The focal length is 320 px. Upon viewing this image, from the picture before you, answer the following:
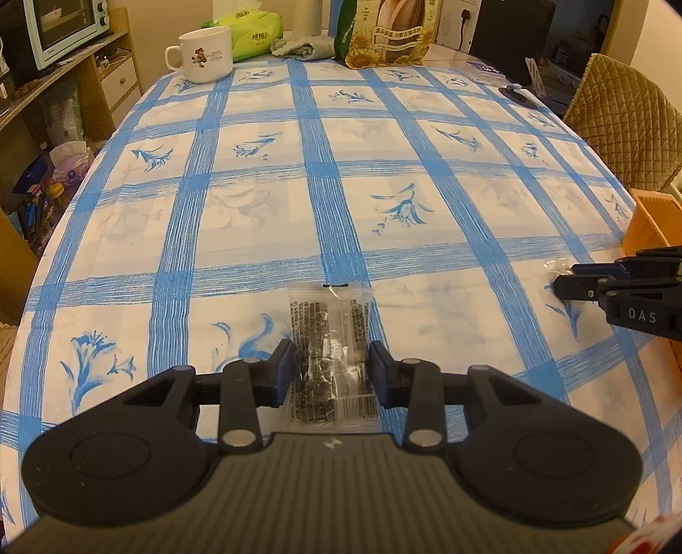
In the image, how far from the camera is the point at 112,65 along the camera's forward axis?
0.76 meters

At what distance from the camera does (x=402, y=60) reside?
1.623ft

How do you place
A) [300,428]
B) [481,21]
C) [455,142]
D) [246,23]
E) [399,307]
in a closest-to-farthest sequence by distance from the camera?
[300,428]
[399,307]
[455,142]
[246,23]
[481,21]

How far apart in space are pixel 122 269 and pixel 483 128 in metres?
0.45

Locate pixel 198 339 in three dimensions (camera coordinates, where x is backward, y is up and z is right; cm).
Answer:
(-17.8, -4.2, -8.1)

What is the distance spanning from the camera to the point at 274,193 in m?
0.26

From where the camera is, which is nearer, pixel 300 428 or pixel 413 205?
pixel 300 428

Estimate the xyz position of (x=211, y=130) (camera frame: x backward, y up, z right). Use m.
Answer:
(-0.318, 0.158, -0.138)

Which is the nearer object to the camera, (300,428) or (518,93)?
(300,428)

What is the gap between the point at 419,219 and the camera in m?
0.25

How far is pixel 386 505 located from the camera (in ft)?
0.14

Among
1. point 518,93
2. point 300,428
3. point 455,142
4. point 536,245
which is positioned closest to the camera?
point 300,428

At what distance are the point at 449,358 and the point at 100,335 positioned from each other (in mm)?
229

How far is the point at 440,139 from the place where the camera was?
1.093 ft

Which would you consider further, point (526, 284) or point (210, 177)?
point (210, 177)

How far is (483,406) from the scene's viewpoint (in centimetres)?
6.9

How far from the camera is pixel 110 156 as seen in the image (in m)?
0.29

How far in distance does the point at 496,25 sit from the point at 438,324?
3.465 ft

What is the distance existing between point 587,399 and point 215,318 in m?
0.27

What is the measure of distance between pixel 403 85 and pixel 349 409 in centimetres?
47.4

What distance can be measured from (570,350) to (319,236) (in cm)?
21.2

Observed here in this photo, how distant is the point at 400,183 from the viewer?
0.28 metres

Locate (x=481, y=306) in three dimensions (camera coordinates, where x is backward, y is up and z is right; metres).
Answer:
(-0.203, -0.026, 0.104)
